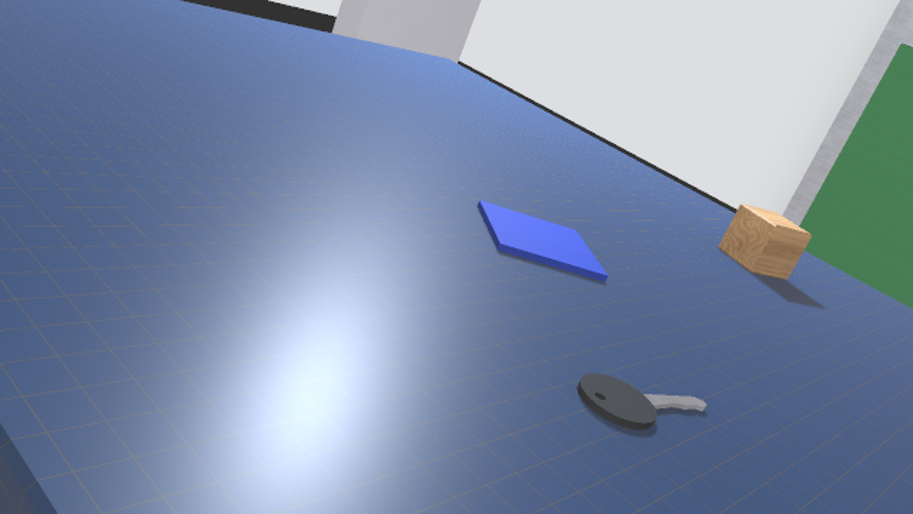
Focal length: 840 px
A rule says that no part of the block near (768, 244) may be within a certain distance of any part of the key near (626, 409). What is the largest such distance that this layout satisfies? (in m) 0.231
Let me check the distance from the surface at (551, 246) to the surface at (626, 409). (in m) 0.139
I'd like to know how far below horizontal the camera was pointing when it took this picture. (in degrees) 20
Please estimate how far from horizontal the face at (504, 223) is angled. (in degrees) 0
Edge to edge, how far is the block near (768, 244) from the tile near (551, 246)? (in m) 0.139
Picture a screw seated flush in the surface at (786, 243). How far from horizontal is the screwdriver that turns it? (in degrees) 0
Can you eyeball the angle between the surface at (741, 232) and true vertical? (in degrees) 0
